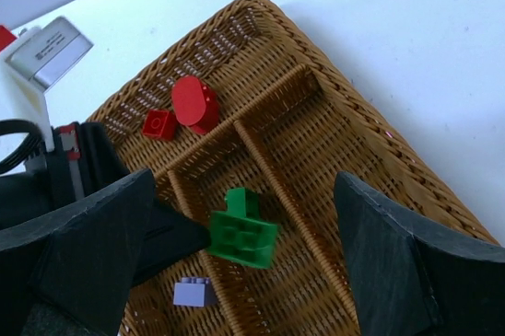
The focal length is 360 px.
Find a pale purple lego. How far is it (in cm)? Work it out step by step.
Position in the image: (195, 293)
Endpoints: (195, 277), (195, 306)
Size in the image = 306 − 277 = 29 px
Physical size ≈ 2.5 cm
Distance = focal length × physical size ÷ size in the image = 360 × 2.5 ÷ 29 = 31.0 cm
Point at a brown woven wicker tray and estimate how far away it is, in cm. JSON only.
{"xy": [296, 127], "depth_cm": 38.3}
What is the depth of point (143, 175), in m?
0.14
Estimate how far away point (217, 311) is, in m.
0.34
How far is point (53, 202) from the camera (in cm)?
18.5
